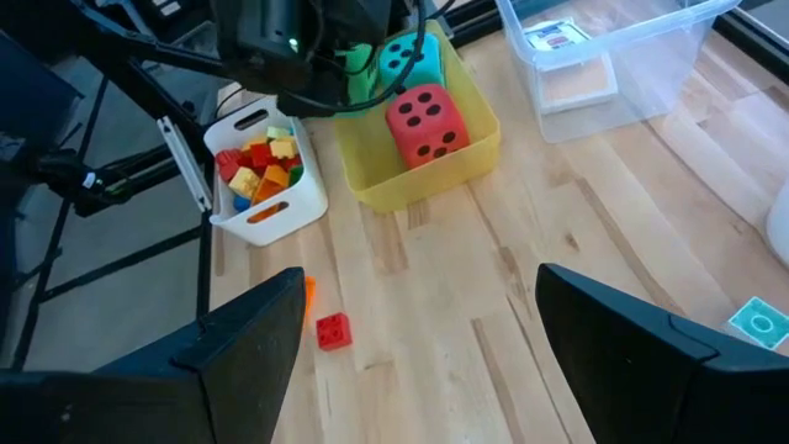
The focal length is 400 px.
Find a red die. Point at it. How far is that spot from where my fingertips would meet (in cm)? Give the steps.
Where the fingertips would meet: pixel (431, 289), depth ≈ 10.9 cm
Red die: pixel (425, 123), depth ≈ 45.4 cm
Ahead = object depth - fingertip depth = 45.4 - 10.9 = 34.5 cm
Right of the fingertips ≈ 2.7 cm
Down from the fingertips ≈ -12.7 cm
Straight-line distance = sqrt(ahead^2 + right^2 + down^2) = sqrt(34.5^2 + 2.7^2 + (-12.7)^2) = 36.9 cm
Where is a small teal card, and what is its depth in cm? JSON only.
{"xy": [760, 321], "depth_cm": 31.5}
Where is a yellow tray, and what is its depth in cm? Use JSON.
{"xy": [387, 185], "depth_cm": 45.8}
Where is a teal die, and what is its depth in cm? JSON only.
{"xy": [425, 74], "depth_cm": 51.4}
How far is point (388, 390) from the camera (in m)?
0.403
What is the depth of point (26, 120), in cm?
264.7
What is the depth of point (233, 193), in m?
0.575
